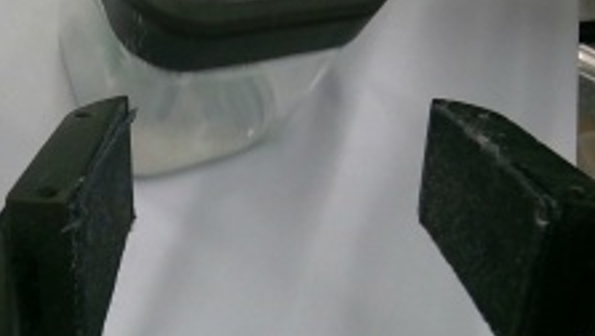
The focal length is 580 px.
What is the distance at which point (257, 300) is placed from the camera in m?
0.189

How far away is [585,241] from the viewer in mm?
78

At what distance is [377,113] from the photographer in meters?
0.240

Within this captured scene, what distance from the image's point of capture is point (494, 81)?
10.71 inches

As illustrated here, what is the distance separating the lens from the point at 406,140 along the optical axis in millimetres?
239

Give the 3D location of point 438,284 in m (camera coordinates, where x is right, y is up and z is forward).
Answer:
(0.049, -0.041, 0.218)

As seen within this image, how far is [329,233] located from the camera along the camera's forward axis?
0.685 ft

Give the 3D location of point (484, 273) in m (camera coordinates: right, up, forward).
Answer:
(0.028, -0.016, 0.093)

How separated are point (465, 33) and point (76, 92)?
18.1cm

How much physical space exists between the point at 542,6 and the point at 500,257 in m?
0.258

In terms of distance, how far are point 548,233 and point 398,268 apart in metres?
0.139

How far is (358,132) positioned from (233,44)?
11.4 cm

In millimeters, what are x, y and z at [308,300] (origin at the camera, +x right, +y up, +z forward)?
(3, -43, 196)

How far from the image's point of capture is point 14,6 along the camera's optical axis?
0.197 metres

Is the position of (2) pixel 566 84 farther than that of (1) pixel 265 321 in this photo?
Yes

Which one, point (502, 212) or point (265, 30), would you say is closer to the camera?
point (502, 212)

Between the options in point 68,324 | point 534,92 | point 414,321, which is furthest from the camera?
point 534,92

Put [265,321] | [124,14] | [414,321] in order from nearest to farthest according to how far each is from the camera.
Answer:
1. [124,14]
2. [265,321]
3. [414,321]

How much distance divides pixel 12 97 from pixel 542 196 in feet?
0.547

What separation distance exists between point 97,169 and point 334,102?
16.3 centimetres

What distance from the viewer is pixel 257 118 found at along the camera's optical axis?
21.2 cm

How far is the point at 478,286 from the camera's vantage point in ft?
0.308
